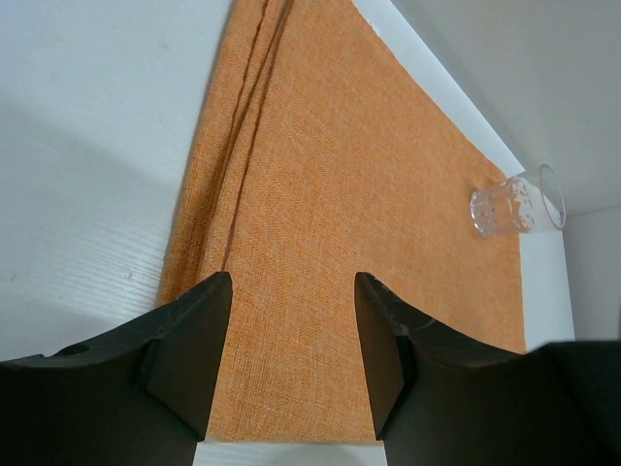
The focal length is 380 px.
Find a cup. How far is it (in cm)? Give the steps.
Position in the image: (525, 203)
Opposite edges: (475, 224), (561, 194)
Span in the image = √((561 − 475)² + (224 − 194)²) = 91 px
Actual span ≈ 11.0 cm
Distance = focal length × actual span / span in the image = 380 × 11.0 / 91 = 45.9 cm
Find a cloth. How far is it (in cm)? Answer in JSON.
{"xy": [331, 174], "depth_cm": 32.1}
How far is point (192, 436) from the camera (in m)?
0.100
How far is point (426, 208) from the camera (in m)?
0.416
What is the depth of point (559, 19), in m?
0.487
